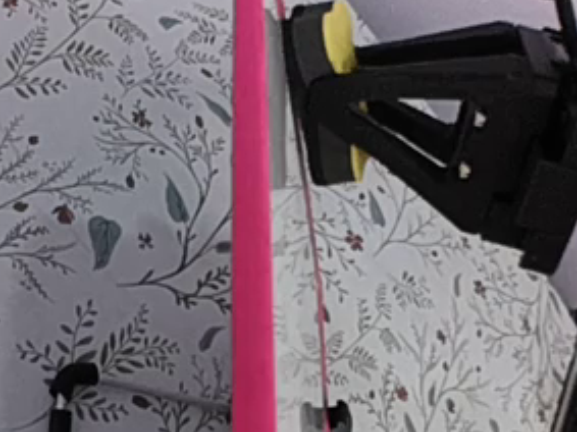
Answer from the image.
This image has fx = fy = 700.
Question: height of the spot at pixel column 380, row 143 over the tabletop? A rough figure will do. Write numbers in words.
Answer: sixteen centimetres

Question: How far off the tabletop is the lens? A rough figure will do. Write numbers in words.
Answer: twenty-nine centimetres

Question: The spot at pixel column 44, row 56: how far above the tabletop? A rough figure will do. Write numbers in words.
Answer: zero centimetres

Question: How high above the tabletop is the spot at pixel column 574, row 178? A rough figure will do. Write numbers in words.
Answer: twenty-two centimetres

